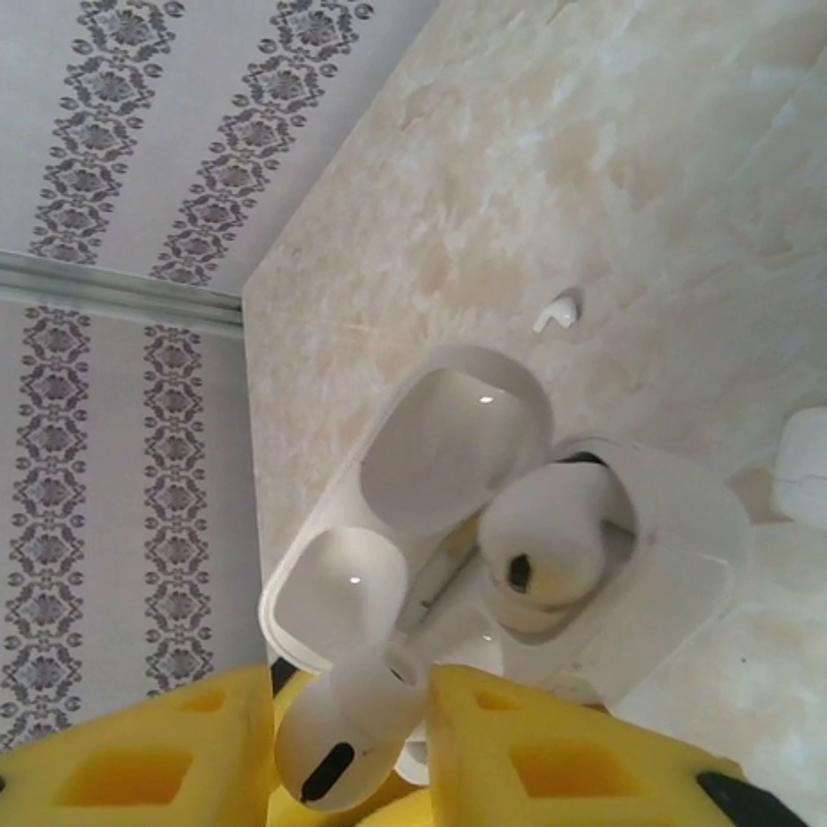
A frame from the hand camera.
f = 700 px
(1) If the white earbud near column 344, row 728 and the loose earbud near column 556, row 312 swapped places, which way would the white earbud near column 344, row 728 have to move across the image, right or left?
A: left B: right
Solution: B
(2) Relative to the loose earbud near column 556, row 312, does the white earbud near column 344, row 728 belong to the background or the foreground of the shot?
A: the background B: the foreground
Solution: B
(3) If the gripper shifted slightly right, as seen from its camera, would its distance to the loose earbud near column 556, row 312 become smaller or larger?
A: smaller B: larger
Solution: A
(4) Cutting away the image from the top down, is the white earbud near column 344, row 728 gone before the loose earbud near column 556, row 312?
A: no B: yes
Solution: A
